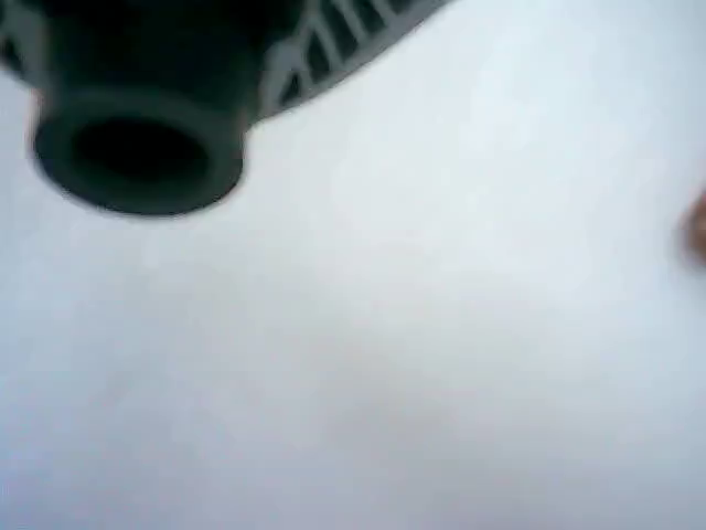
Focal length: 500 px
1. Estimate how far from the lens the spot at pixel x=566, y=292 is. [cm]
Depth: 19.0 centimeters.
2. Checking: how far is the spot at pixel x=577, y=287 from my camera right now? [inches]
Roughly 7.4 inches.
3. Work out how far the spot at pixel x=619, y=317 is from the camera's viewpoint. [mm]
I'd say 192 millimeters.
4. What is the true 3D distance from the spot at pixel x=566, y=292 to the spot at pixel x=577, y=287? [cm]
Close to 0.4 centimeters.
